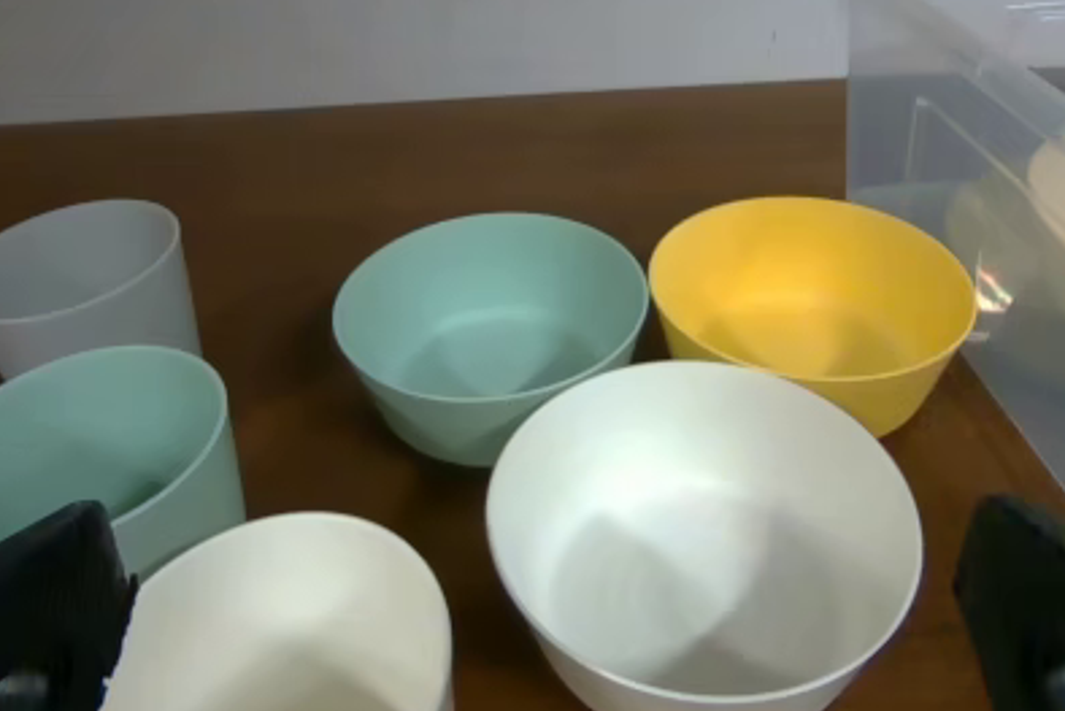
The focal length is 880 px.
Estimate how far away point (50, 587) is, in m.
0.082
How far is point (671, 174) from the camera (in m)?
0.510
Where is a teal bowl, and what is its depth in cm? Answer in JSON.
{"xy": [490, 309], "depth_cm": 39.3}
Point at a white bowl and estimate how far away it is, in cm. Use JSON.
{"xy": [706, 528], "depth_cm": 28.3}
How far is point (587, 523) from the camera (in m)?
0.279
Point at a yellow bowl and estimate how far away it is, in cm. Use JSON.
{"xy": [809, 290], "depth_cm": 39.0}
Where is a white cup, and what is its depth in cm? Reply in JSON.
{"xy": [95, 247], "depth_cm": 34.0}
